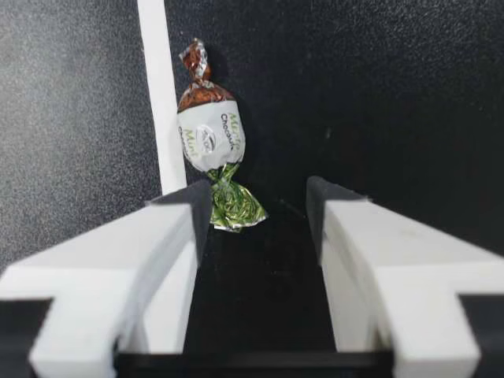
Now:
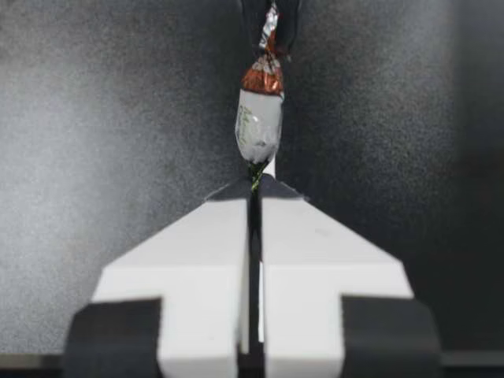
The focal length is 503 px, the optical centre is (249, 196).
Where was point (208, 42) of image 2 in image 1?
out of view
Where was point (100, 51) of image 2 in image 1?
out of view
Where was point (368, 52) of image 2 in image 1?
out of view
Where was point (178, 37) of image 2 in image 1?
out of view
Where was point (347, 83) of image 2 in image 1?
out of view
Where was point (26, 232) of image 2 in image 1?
out of view
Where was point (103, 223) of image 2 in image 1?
out of view
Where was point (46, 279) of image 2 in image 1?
out of view
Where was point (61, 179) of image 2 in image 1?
out of view
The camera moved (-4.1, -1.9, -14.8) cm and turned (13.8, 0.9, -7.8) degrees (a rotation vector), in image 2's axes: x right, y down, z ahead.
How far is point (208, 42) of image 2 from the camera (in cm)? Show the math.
In image 1: out of view, so can't triangulate
Estimated depth: about 34.1 cm
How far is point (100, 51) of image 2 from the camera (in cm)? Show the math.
In image 1: out of view, so can't triangulate
Estimated depth: about 34.2 cm
